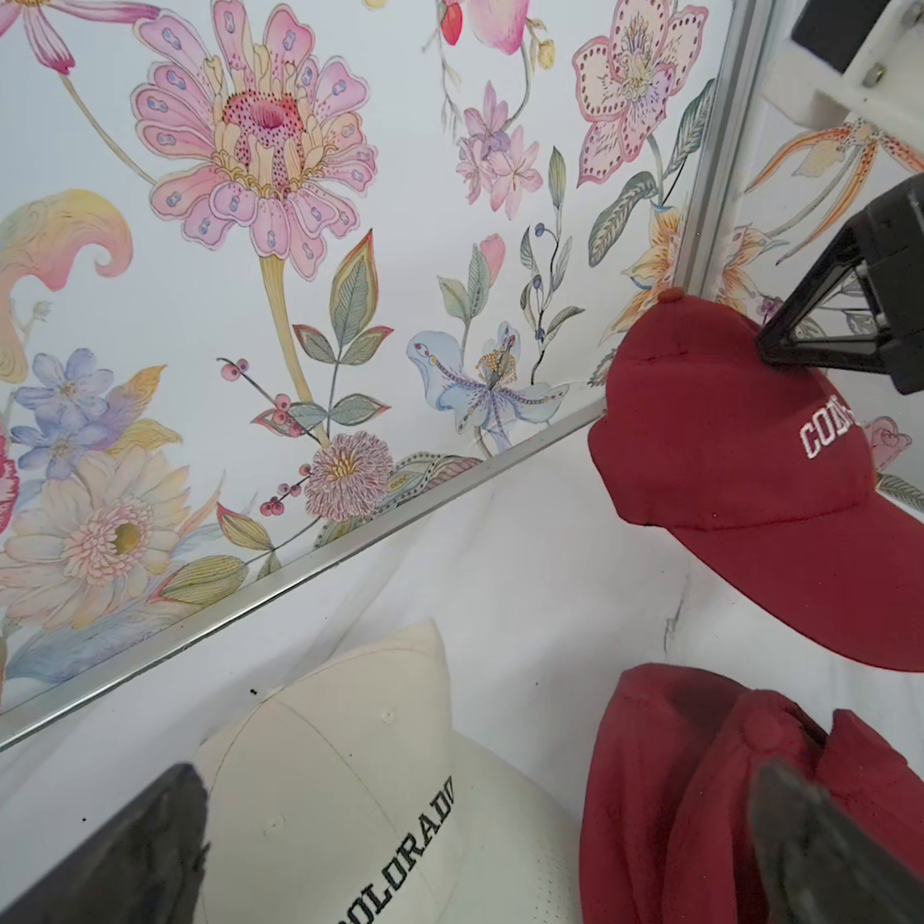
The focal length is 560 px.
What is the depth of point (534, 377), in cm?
62.4
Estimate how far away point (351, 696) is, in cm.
27.8
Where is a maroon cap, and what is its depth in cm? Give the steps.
Position in the image: (732, 455)
Opposite edges: (737, 588), (858, 429)
Size in pixels = √((858 − 737)² + (588 − 429)²) = 200 px
Actual size ≈ 9.5 cm
Depth = focal length × actual size / size in pixels = 560 × 9.5 / 200 = 26.6 cm
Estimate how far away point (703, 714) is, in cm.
27.9
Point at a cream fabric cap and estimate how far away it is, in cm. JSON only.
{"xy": [391, 856], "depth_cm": 25.1}
